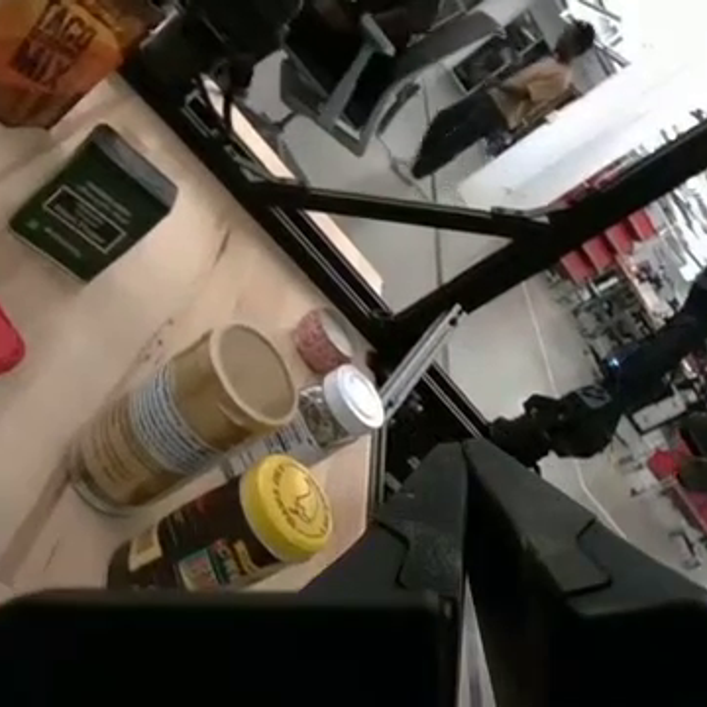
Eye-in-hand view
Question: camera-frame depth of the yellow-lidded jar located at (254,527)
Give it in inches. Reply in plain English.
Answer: 10.6 inches.

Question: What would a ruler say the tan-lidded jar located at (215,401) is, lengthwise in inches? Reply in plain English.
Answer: My estimate is 4.9 inches.

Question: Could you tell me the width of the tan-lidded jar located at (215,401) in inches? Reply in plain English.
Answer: Around 2.0 inches across.

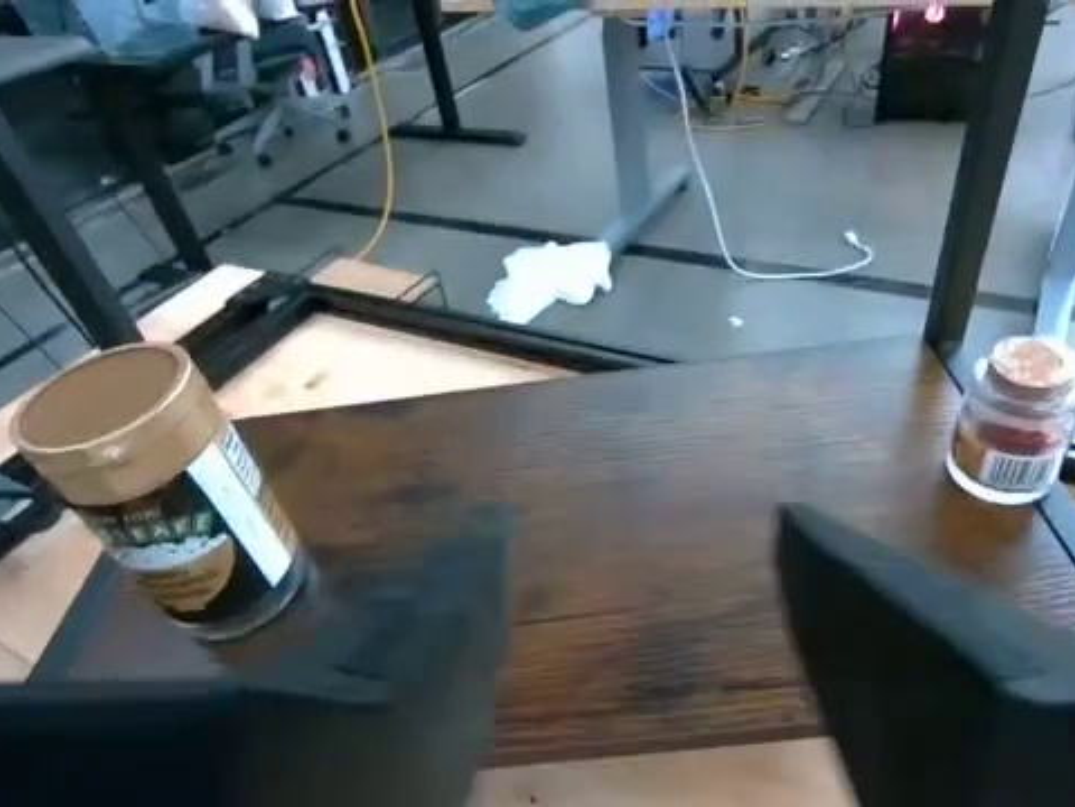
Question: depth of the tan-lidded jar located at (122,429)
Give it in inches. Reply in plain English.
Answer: 9.0 inches.

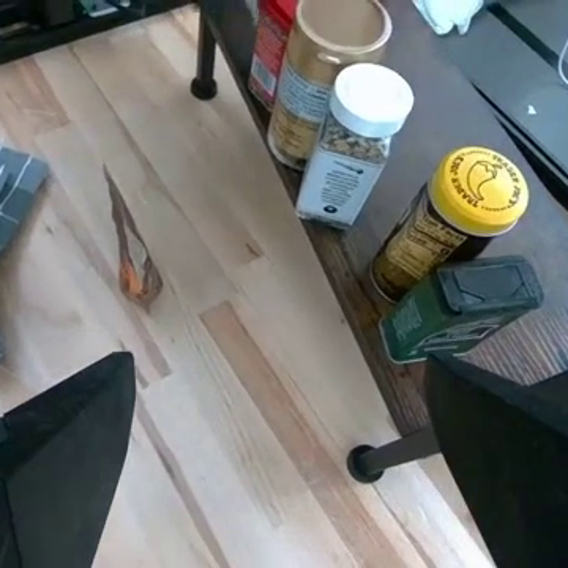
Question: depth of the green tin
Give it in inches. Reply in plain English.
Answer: 10.3 inches.

